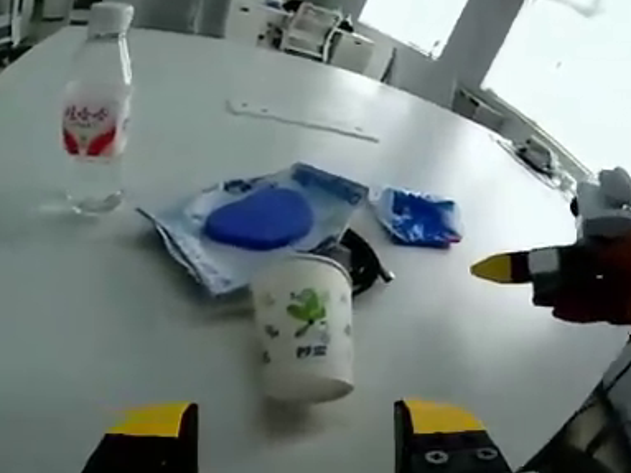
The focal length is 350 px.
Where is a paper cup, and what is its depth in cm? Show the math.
Position in the image: (303, 295)
Edge pixels: (298, 256), (310, 400)
Apparent span = √((310 − 298)² + (400 − 256)²) = 144 px
True span ≈ 8.8 cm
Distance = focal length × true span ÷ apparent span = 350 × 8.8 ÷ 144 = 21.4 cm
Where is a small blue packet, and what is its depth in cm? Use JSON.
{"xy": [424, 221], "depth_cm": 43.2}
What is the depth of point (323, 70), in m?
0.98
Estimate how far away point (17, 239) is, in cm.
21.1
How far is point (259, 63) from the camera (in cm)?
78.8
